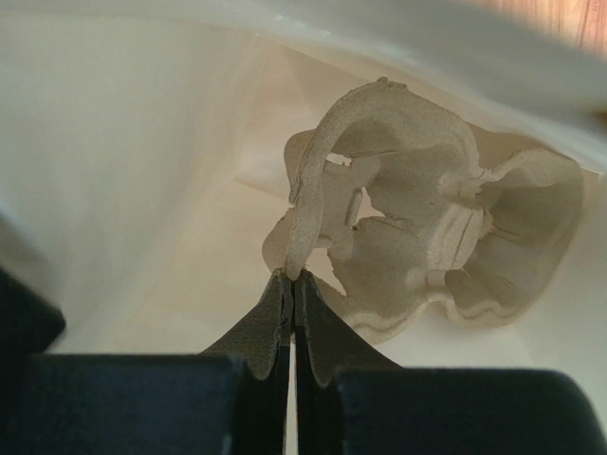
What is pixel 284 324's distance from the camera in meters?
0.097

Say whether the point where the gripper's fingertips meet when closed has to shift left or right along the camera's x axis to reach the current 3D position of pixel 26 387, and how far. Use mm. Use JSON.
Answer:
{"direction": "left", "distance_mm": 19}

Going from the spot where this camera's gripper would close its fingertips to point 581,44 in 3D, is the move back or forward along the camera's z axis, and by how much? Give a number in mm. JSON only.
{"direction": "forward", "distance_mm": 116}

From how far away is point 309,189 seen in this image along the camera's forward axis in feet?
0.431

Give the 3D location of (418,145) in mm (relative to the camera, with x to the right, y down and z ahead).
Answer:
(44, -32, 159)

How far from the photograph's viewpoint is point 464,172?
17.6 centimetres

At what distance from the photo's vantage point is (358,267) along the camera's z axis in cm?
18.5

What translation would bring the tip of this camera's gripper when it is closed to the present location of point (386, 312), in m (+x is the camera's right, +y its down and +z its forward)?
(0.039, 0.017, 0.027)

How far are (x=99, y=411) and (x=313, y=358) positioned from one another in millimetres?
49

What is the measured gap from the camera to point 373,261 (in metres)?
0.184

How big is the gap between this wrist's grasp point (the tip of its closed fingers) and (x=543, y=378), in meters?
0.119

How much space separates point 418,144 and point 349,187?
1.27 inches

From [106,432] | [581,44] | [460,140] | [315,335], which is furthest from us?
[581,44]

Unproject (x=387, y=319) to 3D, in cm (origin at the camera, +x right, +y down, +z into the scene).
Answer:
(3.6, 4.0, 17.5)

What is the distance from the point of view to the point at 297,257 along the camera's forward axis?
0.448ft

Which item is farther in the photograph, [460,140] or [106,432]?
[460,140]

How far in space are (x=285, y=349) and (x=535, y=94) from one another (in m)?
0.287

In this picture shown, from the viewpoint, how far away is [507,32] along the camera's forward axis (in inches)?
11.12

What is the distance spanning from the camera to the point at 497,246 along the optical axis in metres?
0.216

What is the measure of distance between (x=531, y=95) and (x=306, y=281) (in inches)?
9.67

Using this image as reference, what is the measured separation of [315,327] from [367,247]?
0.314ft

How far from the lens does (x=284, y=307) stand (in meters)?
0.108

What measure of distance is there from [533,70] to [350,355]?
0.944 feet

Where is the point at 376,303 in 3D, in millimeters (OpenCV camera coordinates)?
(31, 33, 177)

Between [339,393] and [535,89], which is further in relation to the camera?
[535,89]

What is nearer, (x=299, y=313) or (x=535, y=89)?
(x=299, y=313)

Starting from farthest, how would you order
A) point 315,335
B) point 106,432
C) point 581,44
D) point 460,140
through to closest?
point 581,44 > point 460,140 > point 315,335 > point 106,432
